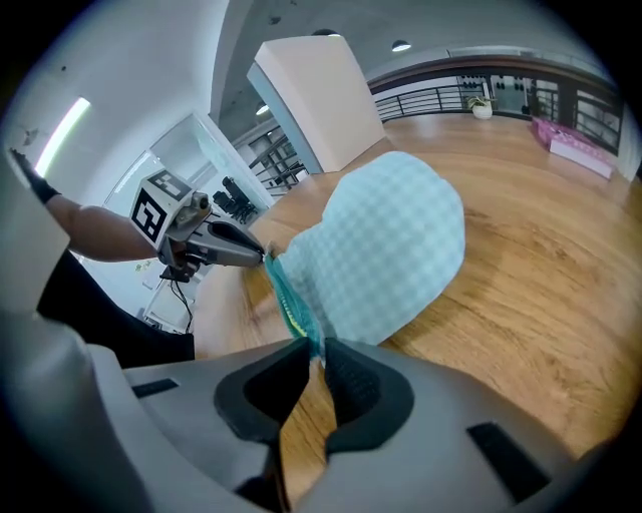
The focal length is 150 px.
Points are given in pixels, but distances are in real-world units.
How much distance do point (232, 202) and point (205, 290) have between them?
13.588 feet

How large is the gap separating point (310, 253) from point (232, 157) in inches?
112.93

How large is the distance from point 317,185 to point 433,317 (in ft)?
1.051

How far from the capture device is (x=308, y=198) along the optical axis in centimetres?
29.1

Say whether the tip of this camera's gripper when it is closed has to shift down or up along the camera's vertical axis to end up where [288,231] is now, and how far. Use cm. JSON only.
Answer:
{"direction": "up", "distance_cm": 10.3}

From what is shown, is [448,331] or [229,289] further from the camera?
[229,289]

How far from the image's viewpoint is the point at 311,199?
0.919 ft

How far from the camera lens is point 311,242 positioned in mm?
153

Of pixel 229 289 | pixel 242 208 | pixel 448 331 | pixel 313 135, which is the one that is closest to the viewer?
pixel 448 331

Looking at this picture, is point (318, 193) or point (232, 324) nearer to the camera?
point (232, 324)

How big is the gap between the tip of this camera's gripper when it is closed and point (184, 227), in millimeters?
208

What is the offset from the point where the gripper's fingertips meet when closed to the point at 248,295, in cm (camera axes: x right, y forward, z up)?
(-9.6, 9.2, 0.6)

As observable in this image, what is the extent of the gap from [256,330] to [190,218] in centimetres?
17.4

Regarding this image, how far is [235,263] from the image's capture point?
0.203 metres

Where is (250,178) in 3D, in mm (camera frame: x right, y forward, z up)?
(-1212, 2256, 1425)

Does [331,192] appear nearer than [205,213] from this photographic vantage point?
No

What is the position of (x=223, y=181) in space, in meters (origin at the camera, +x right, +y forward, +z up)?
(-2.264, 2.895, 1.856)

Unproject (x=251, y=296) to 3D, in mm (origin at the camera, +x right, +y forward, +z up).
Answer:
(-96, 194, -47)

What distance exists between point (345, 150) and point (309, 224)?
0.744 feet

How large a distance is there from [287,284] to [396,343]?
0.105 metres

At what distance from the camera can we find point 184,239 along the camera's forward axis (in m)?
0.155

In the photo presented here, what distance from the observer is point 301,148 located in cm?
33.3

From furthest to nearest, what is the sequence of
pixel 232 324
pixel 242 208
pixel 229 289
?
pixel 242 208, pixel 229 289, pixel 232 324

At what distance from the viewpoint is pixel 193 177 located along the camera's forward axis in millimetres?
3109

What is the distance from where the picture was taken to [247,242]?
225 mm

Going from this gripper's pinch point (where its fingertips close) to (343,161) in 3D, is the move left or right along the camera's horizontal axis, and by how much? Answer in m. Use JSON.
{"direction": "right", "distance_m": 0.059}

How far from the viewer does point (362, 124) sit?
11.59 inches
